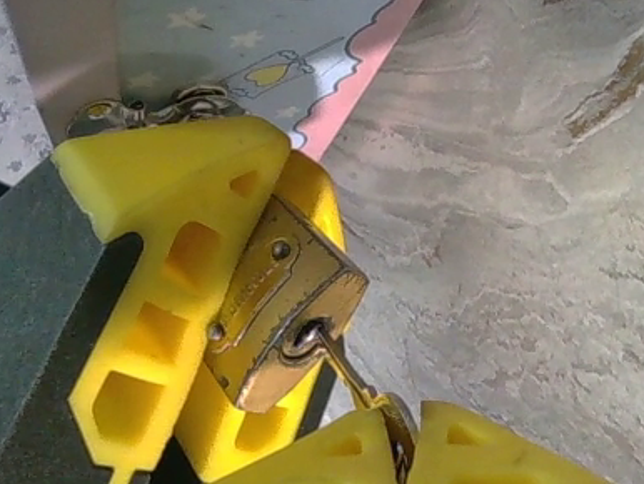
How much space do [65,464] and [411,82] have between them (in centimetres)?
10.8

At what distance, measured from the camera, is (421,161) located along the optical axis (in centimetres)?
16.3

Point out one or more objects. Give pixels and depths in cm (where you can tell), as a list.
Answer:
- small brass padlock (272, 297): 11.0 cm
- key (352, 384)

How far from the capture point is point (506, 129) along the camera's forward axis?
125 millimetres

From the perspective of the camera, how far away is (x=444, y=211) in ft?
0.52

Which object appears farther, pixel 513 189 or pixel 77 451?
pixel 513 189

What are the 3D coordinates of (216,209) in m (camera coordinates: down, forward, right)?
(-0.006, 0.112, -0.018)

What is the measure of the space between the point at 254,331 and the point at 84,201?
0.114 feet

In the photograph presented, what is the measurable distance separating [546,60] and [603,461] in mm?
78

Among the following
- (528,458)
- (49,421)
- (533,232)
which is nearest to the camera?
(528,458)

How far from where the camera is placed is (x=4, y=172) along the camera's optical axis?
2.303 feet

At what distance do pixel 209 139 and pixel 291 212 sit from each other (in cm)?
2.0

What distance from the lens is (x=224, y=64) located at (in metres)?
0.13

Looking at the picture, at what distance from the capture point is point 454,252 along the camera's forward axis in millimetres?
160

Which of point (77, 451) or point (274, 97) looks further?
point (274, 97)

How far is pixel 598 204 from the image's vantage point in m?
0.11

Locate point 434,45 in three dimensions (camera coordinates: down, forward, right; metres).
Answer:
(-0.044, 0.142, 0.025)

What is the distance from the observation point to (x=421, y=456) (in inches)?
3.00
